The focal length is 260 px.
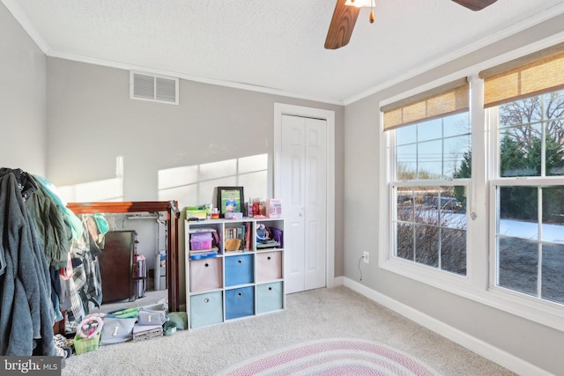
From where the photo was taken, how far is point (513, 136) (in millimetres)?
1899

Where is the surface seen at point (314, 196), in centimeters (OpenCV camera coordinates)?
(41, 11, 329)

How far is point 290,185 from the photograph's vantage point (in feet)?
10.4

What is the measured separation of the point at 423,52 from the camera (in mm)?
2186

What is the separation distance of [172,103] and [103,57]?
2.10 ft

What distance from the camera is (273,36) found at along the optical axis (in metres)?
1.94

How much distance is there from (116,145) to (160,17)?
1227mm

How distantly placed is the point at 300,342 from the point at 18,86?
9.13 feet

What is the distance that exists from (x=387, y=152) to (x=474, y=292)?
148cm

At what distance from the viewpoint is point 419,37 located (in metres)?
1.96

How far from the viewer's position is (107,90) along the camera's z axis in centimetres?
236

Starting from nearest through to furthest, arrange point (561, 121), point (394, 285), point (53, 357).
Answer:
point (53, 357), point (561, 121), point (394, 285)

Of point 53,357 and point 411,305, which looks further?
point 411,305

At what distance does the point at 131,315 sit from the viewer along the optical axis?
7.57ft

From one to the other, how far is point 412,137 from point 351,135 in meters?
0.85

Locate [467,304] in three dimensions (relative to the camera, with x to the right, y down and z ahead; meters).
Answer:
(1.48, 0.93, 2.07)

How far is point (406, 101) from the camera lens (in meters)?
2.55

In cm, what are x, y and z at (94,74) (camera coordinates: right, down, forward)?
(-167, -102, 232)

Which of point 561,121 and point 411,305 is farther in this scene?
point 411,305

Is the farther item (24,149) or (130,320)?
(130,320)

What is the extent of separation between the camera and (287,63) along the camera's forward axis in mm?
2375

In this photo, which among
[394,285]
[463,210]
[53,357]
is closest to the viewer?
[53,357]

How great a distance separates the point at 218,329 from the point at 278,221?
3.87ft
